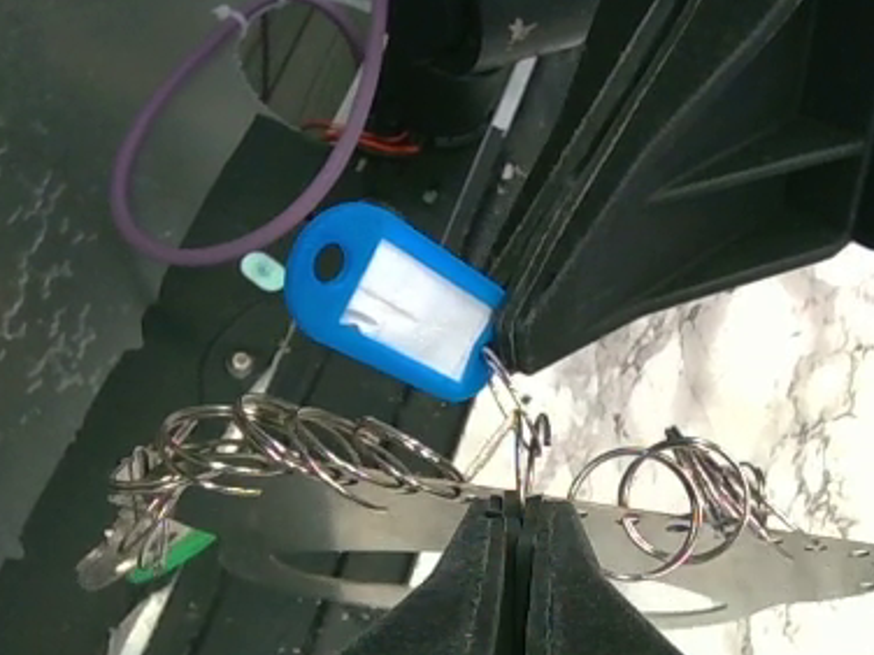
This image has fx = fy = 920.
1. Find the depth of the dangling blue key. (in millimeters)
Relative to the camera, the dangling blue key sits at a depth of 134 millimeters.
2. How wide is the dangling blue key where the fingers would close on it? (in millimeters)
Edge to edge, the dangling blue key spans 22 millimeters.
